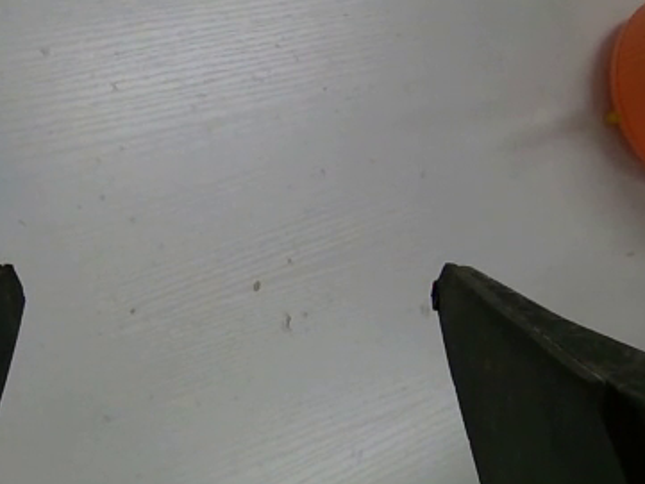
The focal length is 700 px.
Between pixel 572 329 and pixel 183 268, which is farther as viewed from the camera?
pixel 183 268

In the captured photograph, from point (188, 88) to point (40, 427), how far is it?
19.7 cm

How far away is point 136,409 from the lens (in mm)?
363

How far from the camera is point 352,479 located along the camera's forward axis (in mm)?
408

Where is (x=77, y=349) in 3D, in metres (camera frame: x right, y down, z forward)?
(-0.126, 0.055, 0.353)

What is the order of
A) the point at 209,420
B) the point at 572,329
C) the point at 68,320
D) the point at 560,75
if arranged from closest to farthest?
1. the point at 572,329
2. the point at 68,320
3. the point at 209,420
4. the point at 560,75

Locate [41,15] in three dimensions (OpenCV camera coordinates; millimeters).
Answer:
(-151, -122, 357)

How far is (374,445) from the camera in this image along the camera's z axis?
415 millimetres

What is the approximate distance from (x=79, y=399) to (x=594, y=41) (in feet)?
1.36

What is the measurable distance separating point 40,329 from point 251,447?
13.0 centimetres

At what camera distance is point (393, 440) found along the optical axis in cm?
42.0

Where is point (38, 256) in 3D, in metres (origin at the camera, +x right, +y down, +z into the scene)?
(-0.146, 0.008, 0.348)

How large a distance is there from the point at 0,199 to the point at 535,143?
337 mm

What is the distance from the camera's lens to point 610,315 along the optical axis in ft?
1.61

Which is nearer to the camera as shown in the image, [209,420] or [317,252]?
[209,420]

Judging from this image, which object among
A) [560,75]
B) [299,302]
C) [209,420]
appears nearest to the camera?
[209,420]

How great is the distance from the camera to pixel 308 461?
1.306 ft

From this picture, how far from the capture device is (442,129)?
45.0 centimetres

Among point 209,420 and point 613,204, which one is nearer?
point 209,420

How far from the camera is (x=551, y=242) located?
1.562 feet

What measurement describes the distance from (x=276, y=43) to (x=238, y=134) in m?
0.06

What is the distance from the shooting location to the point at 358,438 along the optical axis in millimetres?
411

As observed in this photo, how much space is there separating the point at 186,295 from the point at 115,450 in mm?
88
